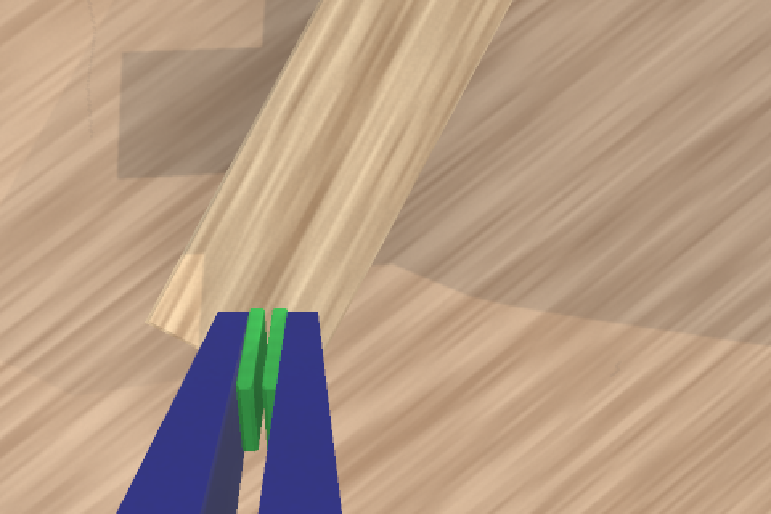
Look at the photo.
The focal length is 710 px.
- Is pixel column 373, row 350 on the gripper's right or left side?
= right
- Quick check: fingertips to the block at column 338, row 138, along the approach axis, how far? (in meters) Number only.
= 0.062
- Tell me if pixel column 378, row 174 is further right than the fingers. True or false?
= True.
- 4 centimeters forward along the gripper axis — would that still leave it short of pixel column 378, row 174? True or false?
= True.
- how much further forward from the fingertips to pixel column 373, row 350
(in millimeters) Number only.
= 70
